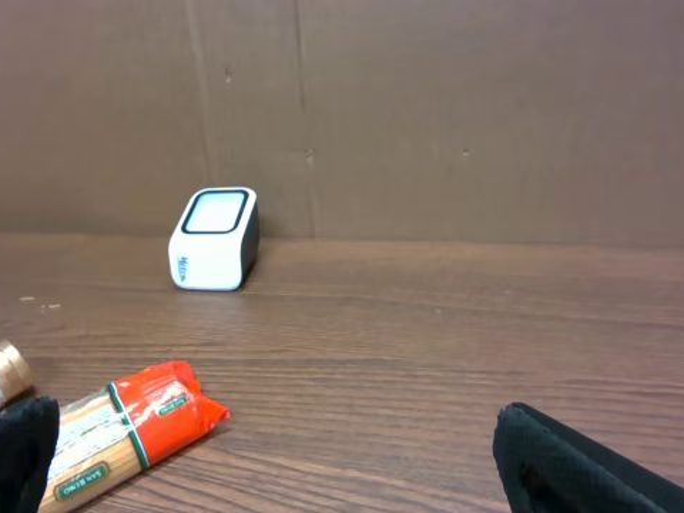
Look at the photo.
How far forward must the end effector still travel before its fingertips come level with the spaghetti bag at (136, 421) (m)?
=> 0.167
